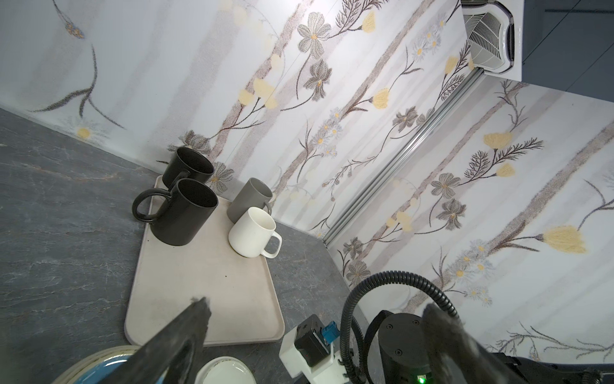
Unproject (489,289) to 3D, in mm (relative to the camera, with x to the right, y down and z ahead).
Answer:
(519, 276, 635)

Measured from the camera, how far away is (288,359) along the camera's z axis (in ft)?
0.711

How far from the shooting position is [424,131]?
93.3cm

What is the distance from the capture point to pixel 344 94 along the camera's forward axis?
0.713m

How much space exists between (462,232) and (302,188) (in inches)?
22.76

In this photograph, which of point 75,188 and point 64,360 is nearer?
point 64,360

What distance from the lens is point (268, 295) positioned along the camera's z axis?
48.4cm

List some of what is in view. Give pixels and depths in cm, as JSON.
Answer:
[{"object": "grey mug", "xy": [248, 196], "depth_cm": 57.6}, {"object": "white mug", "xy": [253, 232], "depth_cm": 50.0}]

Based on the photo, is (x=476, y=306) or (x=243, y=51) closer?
(x=243, y=51)

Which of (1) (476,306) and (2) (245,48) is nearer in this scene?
(2) (245,48)

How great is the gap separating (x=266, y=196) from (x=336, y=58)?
434 mm

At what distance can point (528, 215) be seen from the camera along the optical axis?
2.096 ft

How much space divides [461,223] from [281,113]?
69.6 centimetres

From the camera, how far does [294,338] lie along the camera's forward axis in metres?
0.224

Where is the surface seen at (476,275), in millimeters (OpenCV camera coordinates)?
(504, 249, 664)

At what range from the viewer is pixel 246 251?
51.2 cm

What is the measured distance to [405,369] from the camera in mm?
182

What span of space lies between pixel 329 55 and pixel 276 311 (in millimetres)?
645
